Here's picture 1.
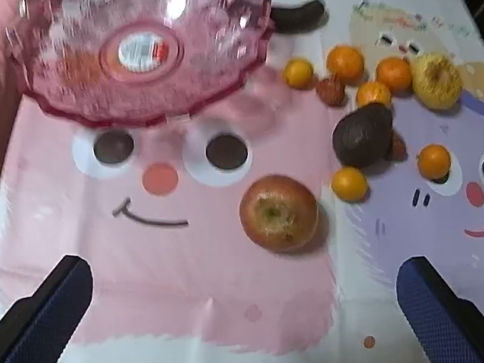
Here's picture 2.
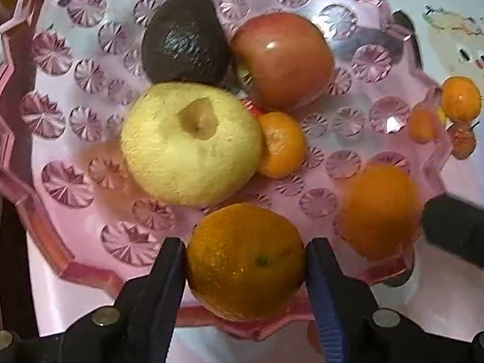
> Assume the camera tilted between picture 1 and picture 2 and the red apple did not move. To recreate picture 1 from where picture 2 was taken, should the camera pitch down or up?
up
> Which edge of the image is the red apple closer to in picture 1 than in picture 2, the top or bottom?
bottom
